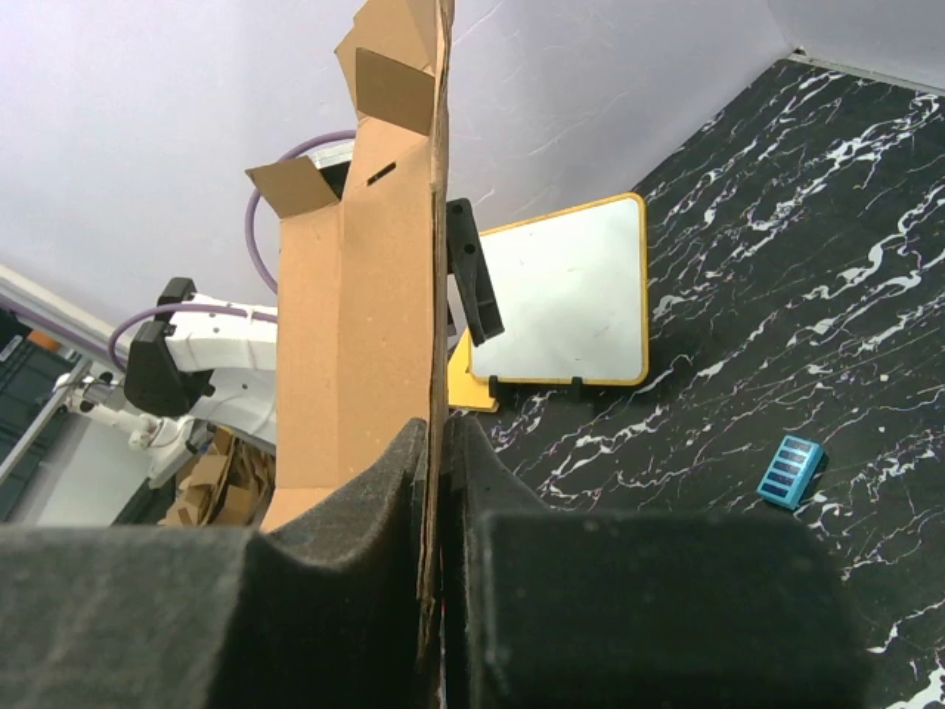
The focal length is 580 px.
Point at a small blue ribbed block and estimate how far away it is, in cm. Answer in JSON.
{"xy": [795, 461], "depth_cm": 48.1}
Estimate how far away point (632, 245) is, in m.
0.632
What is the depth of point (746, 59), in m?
0.839
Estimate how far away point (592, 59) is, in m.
0.804
